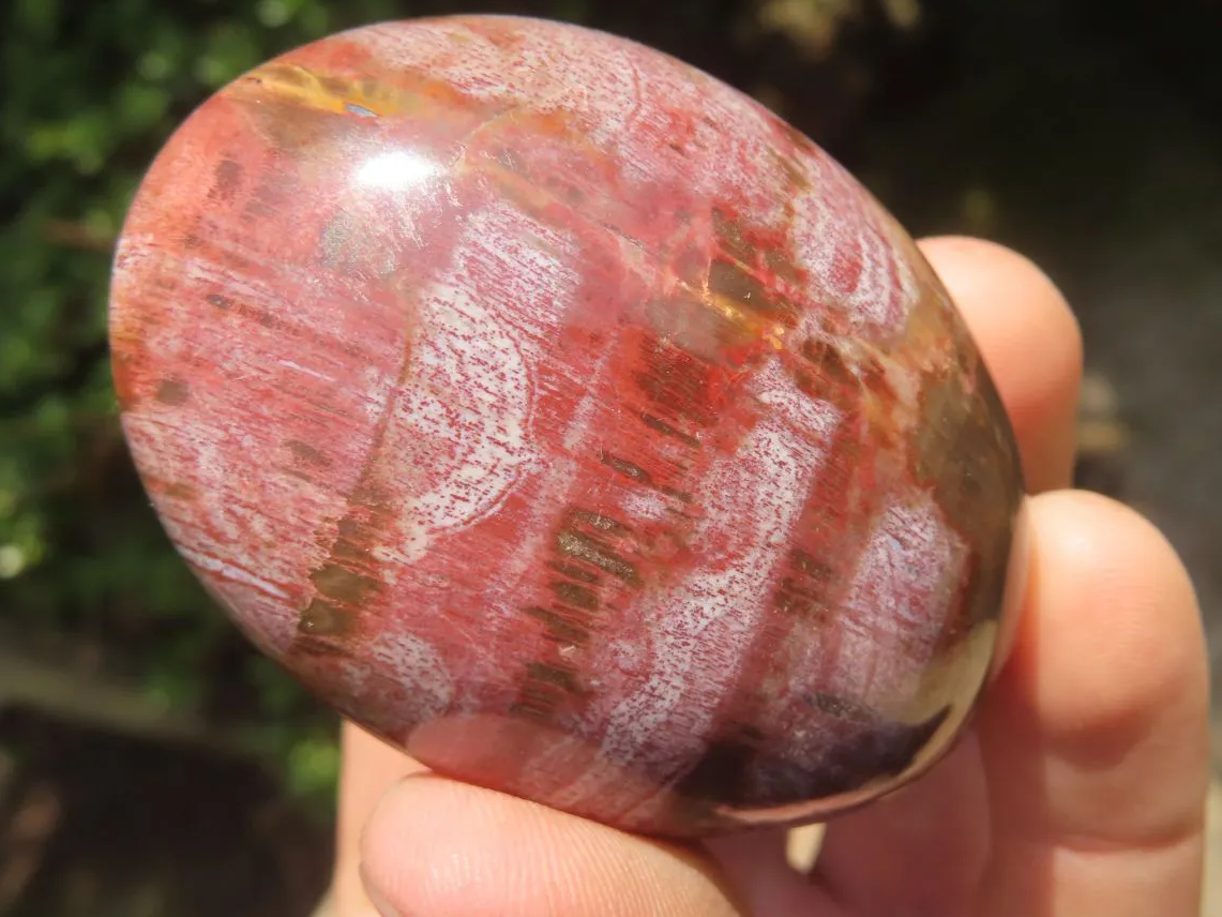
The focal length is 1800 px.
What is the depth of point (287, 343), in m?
0.121
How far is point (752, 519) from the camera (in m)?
0.123
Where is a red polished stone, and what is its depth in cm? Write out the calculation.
Position in the image: (566, 420)
Endpoints: (163, 156), (975, 690)
Size in the image = sqrt((975 - 163)^2 + (690 - 156)^2) = 972 px
Actual size ≈ 6.7 cm
Distance = focal length * actual size / size in the image = 1800 * 6.7 / 972 = 12.4 cm
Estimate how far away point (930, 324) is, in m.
0.131
